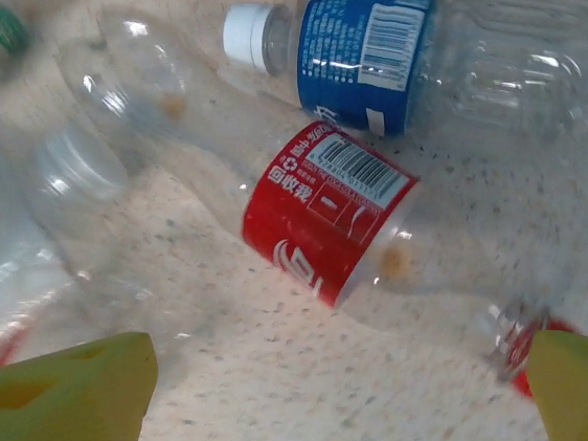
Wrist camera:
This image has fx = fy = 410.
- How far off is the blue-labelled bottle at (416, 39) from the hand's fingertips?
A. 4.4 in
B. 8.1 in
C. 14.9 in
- A
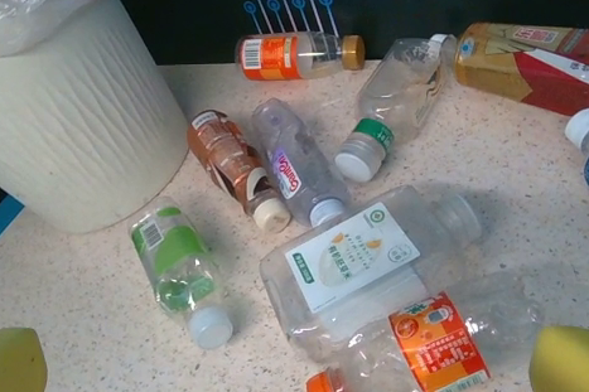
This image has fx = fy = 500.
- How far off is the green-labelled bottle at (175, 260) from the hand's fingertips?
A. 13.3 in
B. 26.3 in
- A
